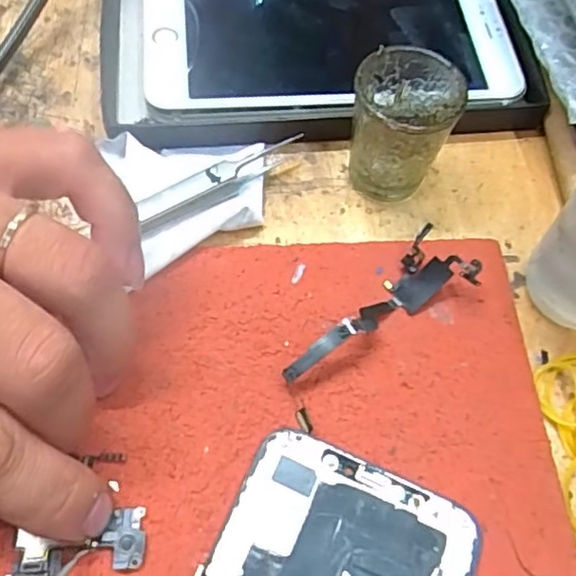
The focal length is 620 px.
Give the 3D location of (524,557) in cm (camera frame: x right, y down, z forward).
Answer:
(6.7, 7.6, 18.0)

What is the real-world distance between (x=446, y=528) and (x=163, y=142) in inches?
6.48

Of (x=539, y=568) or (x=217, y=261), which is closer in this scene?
(x=539, y=568)

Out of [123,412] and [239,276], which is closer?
[123,412]

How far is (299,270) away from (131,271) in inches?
2.35

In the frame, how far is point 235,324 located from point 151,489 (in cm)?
5.6

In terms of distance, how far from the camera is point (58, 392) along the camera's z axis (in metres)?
0.147

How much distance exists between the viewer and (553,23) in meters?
0.224

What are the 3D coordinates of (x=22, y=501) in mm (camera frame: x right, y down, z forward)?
(-62, 50, 149)

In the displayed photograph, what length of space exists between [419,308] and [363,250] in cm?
2.9

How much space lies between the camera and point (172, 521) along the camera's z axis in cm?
18.1

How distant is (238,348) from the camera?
204mm

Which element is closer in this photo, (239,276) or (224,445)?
(224,445)

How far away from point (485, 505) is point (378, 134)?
11.8cm

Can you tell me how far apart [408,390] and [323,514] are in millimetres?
47

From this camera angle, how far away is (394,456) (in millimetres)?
191

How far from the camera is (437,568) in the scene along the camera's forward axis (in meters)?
0.175

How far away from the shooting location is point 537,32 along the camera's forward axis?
223 mm

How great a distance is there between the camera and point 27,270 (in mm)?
152

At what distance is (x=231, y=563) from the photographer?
0.174m

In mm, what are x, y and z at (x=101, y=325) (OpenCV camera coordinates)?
(-49, 10, 165)
